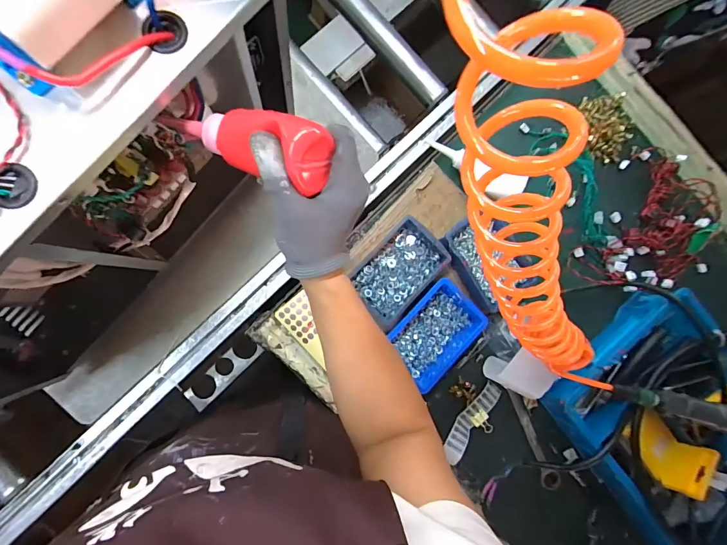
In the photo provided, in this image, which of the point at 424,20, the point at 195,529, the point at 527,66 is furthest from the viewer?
the point at 424,20

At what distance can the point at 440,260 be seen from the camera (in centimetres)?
56.3

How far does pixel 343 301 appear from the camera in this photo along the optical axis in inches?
12.53

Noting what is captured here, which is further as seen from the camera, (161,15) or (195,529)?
(161,15)

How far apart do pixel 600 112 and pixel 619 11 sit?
350mm

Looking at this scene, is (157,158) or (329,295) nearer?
(329,295)

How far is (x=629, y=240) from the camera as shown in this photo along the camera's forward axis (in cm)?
63.9

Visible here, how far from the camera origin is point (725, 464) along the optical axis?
2.284 ft

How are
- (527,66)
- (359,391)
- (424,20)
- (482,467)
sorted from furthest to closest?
(424,20) → (482,467) → (359,391) → (527,66)

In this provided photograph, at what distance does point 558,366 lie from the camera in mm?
517

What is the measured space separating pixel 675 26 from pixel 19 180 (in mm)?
1099

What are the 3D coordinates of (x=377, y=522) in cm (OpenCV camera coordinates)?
(0.8, 14.6, 22.1)

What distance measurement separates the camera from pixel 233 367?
24.54 inches

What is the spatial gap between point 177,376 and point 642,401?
69.7cm

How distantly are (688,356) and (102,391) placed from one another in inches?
33.74

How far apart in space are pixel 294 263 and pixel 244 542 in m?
0.184

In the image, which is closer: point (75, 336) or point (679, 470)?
point (75, 336)

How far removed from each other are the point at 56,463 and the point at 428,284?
1.938 feet

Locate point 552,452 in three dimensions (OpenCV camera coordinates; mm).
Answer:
(319, 305, 639)

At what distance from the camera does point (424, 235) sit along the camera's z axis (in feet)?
1.842

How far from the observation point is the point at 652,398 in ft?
1.834

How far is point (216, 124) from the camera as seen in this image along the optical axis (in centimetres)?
27.8

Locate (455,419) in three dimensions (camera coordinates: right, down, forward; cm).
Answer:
(14.6, 23.4, 59.8)
